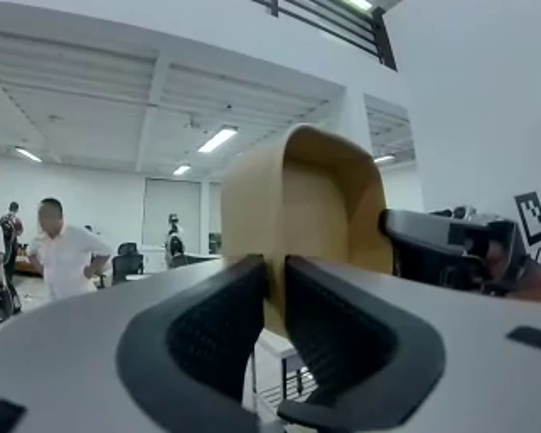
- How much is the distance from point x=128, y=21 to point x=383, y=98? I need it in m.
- Approx. 2.21 metres
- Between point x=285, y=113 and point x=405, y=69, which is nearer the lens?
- Point x=405, y=69
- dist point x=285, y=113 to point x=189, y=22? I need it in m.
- Approx. 1.94 metres
